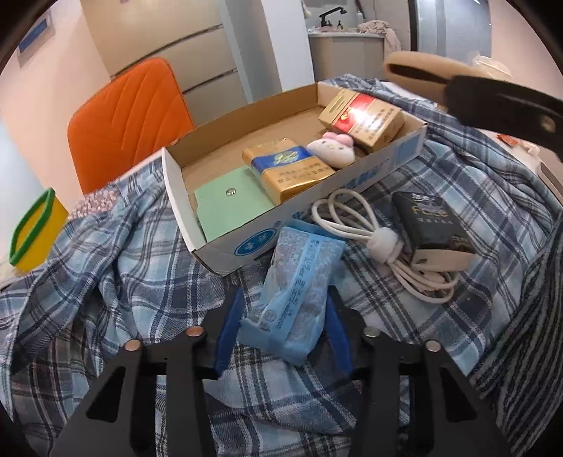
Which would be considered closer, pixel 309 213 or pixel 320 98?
pixel 309 213

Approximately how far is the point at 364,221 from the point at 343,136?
9.5 centimetres

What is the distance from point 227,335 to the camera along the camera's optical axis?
83 millimetres

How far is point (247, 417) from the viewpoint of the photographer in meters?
0.094

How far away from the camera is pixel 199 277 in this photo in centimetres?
15.7

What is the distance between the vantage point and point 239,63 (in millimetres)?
1130

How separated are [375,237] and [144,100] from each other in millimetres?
451

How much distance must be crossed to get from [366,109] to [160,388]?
307mm

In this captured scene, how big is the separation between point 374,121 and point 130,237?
291 millimetres

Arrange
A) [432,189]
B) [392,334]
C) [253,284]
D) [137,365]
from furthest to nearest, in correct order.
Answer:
[432,189]
[253,284]
[392,334]
[137,365]

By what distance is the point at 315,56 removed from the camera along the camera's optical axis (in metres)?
1.017

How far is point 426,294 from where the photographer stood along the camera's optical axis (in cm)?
11.4

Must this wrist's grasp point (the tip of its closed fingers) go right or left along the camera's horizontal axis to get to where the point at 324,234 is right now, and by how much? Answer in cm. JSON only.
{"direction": "right", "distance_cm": 2.9}

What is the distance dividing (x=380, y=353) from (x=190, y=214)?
0.564 ft

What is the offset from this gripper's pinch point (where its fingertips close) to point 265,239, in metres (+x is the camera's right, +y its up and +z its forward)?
(-0.010, 0.031, 0.014)

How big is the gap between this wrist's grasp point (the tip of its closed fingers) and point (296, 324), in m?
0.028

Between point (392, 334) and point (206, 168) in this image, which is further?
point (206, 168)

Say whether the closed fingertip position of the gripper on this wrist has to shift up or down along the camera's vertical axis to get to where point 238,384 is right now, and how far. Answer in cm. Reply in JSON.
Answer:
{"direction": "down", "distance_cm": 5.1}

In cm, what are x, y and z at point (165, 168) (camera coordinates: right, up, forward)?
(-11.5, 6.6, 18.8)

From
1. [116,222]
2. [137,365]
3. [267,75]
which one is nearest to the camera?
[137,365]

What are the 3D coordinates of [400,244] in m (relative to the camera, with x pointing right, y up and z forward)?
(0.078, -0.006, 0.125)

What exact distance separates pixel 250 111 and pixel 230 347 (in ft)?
0.891

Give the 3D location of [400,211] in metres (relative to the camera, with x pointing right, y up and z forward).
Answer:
(0.085, 0.016, 0.135)

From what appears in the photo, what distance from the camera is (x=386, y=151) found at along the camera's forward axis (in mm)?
150

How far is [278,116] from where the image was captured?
0.902 feet

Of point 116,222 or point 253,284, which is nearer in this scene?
point 253,284

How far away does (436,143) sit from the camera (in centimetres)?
19.1
